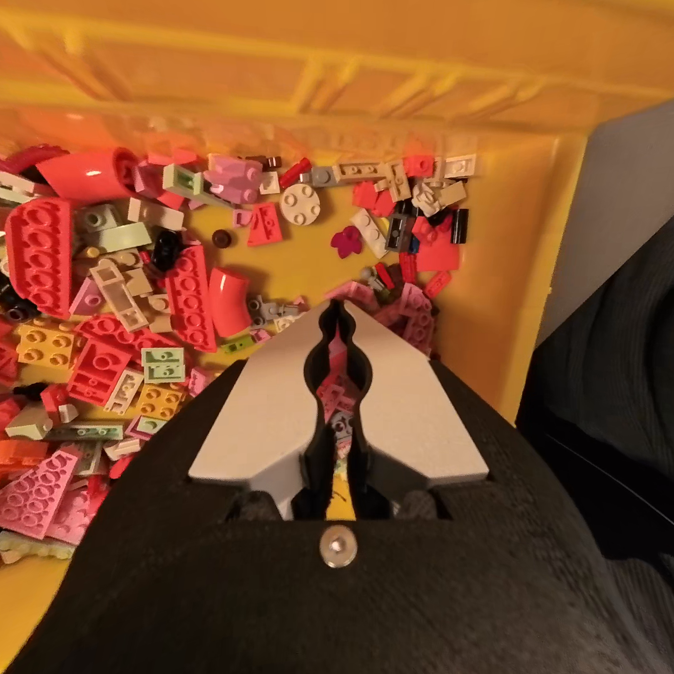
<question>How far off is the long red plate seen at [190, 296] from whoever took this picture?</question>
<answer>roughly 13.4 centimeters</answer>
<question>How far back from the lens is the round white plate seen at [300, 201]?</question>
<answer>roughly 12.9 centimeters</answer>
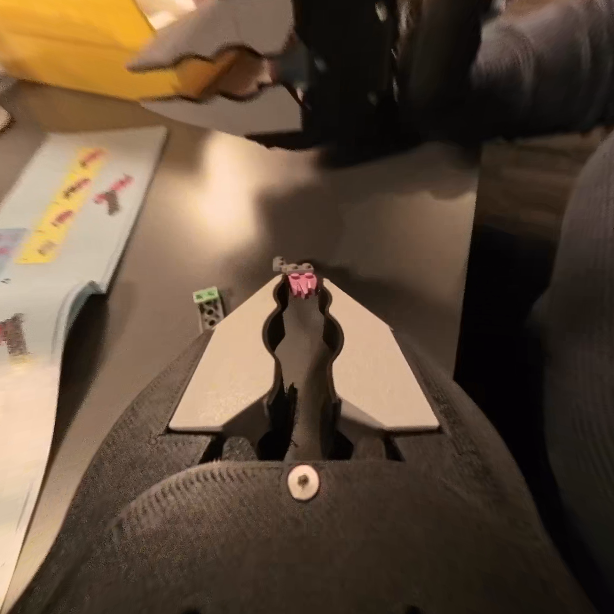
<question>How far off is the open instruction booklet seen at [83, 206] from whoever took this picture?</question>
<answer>roughly 22.5 centimeters</answer>
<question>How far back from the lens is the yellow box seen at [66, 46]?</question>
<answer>roughly 26.3 centimeters</answer>
